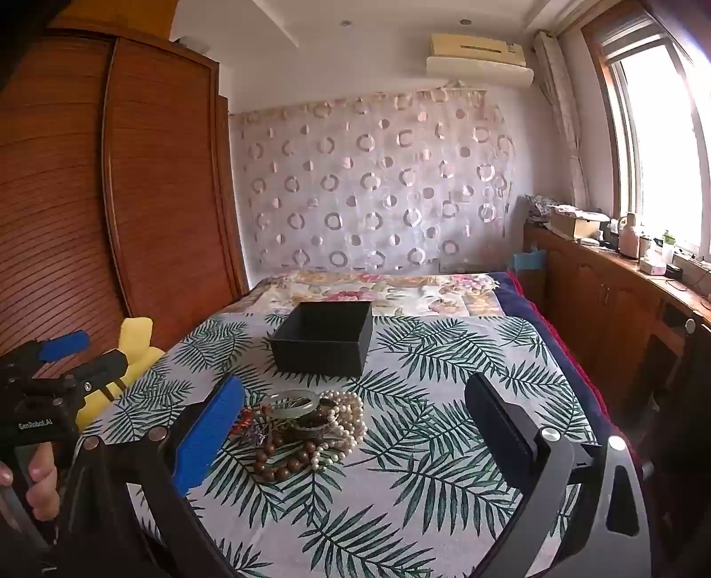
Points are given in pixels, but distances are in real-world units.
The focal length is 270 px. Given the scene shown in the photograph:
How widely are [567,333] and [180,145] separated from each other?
7.688 feet

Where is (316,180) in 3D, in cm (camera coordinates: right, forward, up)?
(-30.5, 206.6, 96.6)

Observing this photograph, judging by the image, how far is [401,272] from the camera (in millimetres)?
2253

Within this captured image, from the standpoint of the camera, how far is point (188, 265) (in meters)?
1.095

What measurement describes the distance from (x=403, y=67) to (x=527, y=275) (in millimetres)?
1873

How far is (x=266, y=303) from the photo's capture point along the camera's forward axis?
125.9cm

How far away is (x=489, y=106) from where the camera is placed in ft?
5.169

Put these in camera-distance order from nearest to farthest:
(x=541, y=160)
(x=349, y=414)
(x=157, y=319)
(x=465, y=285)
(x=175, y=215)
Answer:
(x=349, y=414), (x=157, y=319), (x=175, y=215), (x=465, y=285), (x=541, y=160)

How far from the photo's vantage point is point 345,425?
0.276m

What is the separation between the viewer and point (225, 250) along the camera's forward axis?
1.375m

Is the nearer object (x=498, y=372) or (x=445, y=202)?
(x=498, y=372)

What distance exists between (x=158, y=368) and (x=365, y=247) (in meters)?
1.962

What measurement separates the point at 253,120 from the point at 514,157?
2.230 metres

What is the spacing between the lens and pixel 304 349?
35.7cm

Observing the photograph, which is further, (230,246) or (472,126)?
(472,126)

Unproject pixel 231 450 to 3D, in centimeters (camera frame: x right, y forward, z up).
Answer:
(-13.8, 25.2, -16.9)

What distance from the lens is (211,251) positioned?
4.147 ft

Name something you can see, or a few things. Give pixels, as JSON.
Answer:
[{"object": "pearl strand", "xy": [344, 420]}]
